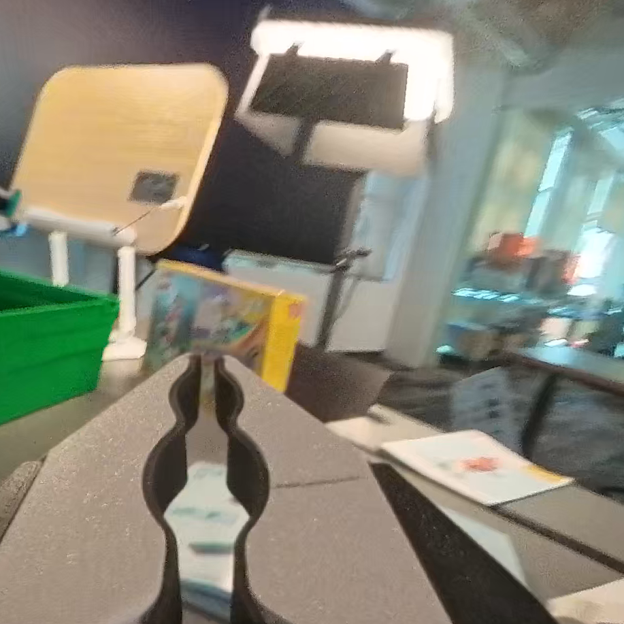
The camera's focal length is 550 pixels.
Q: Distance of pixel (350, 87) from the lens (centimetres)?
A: about 65 centimetres
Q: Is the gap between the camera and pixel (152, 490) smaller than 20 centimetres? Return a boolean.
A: true
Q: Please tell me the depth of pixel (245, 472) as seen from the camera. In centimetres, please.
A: about 10 centimetres
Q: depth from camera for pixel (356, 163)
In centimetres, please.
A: about 92 centimetres
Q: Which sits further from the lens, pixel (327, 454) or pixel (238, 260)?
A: pixel (238, 260)
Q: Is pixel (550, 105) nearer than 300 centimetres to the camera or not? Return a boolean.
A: false
